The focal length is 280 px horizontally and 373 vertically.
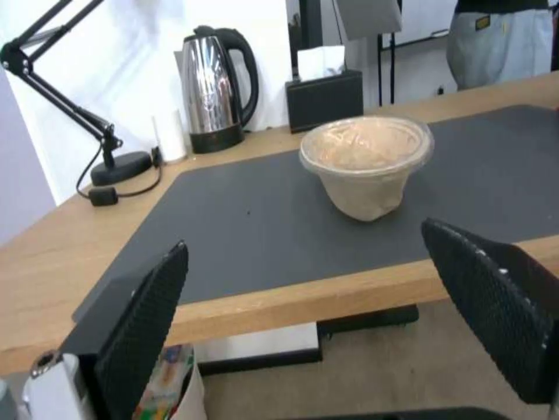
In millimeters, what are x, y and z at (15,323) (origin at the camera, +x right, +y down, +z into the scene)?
(-258, 78, 276)

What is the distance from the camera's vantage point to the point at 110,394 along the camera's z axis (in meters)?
0.071

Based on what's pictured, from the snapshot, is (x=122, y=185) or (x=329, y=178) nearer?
(x=329, y=178)

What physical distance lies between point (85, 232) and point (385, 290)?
1.432 ft

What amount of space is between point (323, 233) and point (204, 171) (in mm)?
355

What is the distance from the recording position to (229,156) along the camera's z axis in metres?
0.659

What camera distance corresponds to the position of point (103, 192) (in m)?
0.518

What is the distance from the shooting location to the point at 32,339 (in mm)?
250

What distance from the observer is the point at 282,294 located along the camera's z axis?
0.241 m

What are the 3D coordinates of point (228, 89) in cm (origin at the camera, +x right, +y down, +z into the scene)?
(-12.6, -23.8, 70.7)

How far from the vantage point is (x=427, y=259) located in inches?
9.68

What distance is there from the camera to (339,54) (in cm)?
73.2

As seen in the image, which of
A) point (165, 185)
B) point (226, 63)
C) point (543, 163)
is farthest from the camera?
point (226, 63)

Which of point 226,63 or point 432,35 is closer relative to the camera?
point 226,63

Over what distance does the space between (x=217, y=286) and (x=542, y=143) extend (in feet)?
1.598

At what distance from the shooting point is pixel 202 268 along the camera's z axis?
0.972ft

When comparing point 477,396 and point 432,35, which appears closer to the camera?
point 477,396

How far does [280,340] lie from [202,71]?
32.17 inches

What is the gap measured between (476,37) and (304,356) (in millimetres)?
1146

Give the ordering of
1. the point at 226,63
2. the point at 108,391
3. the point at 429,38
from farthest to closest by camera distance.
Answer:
the point at 429,38, the point at 226,63, the point at 108,391

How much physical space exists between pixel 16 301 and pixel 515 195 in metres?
0.553

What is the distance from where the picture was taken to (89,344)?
7.1cm

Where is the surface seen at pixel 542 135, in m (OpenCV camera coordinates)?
(0.413, -0.096, 0.440)
